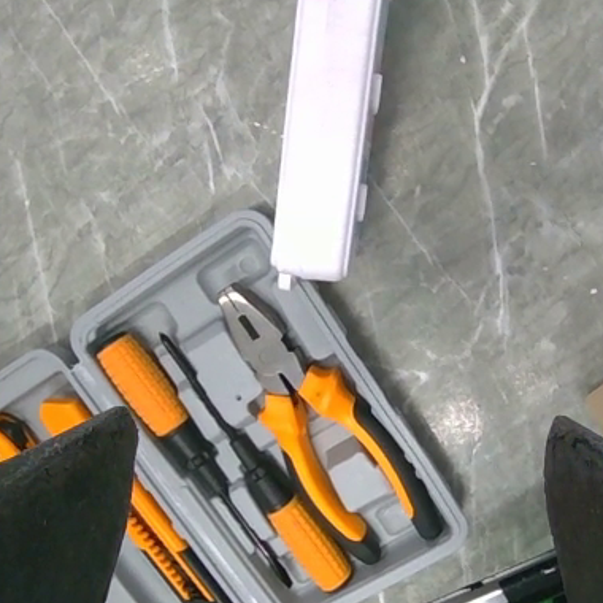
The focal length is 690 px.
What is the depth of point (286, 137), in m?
0.254
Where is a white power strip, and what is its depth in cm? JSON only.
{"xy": [326, 75], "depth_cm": 24.7}
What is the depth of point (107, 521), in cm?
13.0
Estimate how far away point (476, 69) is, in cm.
31.6
